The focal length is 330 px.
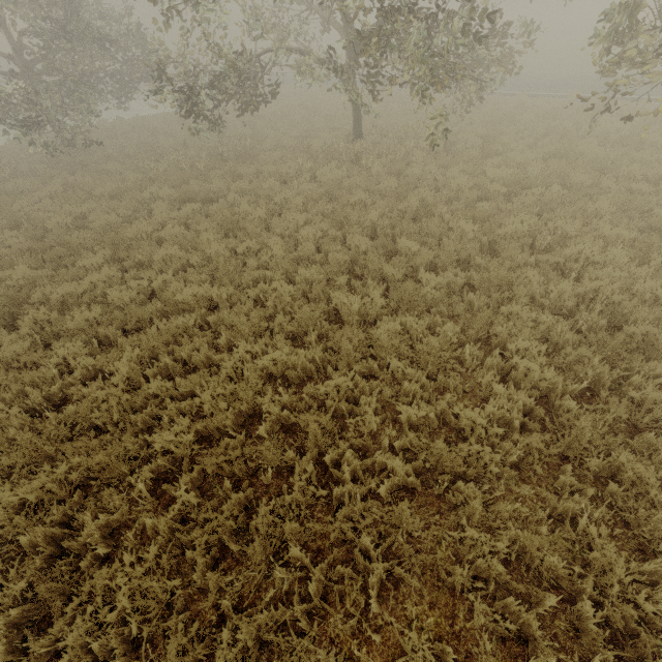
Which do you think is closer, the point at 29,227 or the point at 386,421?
the point at 386,421

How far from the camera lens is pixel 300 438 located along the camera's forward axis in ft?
14.8

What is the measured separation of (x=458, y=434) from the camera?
4.40m

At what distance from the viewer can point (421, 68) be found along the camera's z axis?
7434 mm

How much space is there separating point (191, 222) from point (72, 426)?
6662mm

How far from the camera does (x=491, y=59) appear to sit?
10898 mm

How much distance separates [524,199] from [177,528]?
9653 millimetres

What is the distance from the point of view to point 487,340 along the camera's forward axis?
18.3 feet

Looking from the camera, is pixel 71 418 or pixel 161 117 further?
pixel 161 117

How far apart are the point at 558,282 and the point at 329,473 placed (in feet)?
17.9

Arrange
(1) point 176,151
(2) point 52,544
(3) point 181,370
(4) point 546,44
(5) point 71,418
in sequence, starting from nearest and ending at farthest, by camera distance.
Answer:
(2) point 52,544 → (5) point 71,418 → (3) point 181,370 → (1) point 176,151 → (4) point 546,44

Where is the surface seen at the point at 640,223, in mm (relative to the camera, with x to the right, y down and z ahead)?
(6873, -2375, 7344)

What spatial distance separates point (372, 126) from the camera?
48.0 feet

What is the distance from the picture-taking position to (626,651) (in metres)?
2.77

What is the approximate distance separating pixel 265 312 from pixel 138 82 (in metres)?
19.9

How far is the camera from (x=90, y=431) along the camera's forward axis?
4.54 m

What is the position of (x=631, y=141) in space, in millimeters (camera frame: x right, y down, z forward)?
(9596, -6061, 10570)

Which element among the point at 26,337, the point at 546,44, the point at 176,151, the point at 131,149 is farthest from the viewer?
the point at 546,44

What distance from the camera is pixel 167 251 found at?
773cm

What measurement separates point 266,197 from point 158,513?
880 centimetres

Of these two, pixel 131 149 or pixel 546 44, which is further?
pixel 546 44

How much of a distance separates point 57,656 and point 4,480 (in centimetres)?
249

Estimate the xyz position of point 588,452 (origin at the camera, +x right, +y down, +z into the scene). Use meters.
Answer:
(2.88, 1.36, 3.71)
